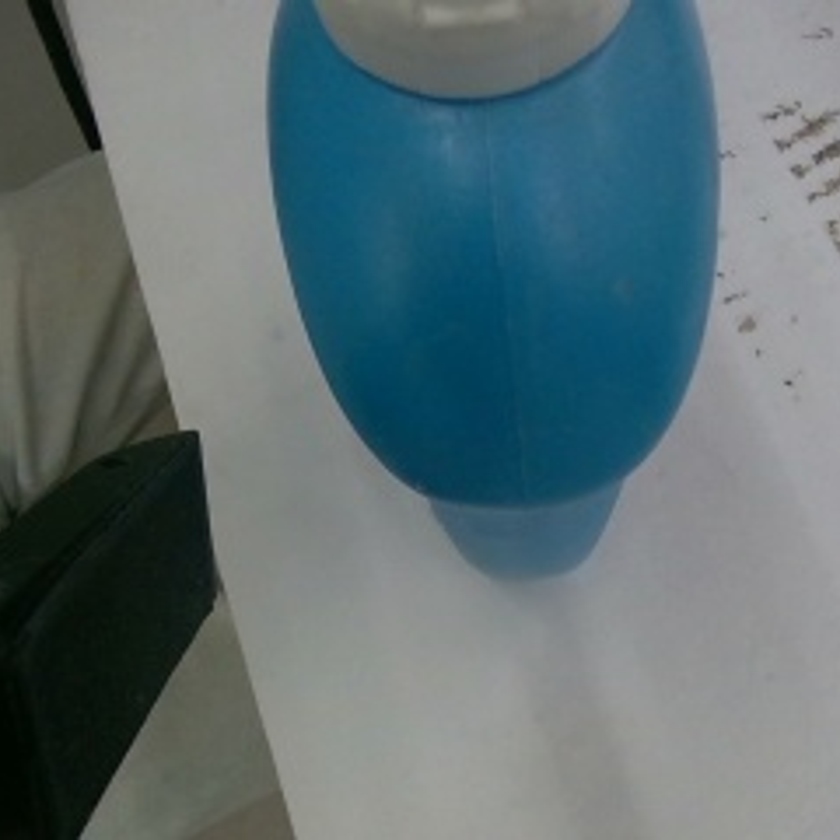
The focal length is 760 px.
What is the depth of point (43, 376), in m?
0.42
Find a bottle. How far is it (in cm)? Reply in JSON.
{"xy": [498, 264], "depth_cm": 7.6}
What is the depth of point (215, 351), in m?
0.26
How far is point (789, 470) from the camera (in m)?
0.23
